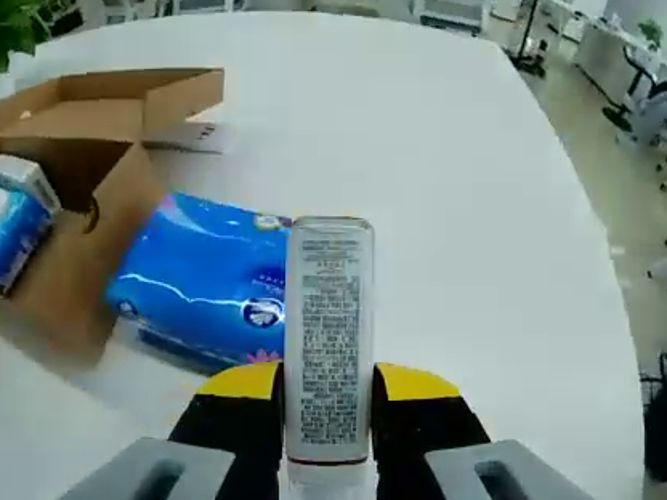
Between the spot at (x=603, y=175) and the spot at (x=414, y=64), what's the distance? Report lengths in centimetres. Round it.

208 centimetres

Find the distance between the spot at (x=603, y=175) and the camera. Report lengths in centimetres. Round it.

171 centimetres

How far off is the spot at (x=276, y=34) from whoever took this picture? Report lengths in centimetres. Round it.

59 centimetres

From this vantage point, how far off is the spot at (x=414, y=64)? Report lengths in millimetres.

516 millimetres

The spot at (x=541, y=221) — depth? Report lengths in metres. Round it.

0.31 metres

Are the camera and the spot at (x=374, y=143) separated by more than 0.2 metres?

yes

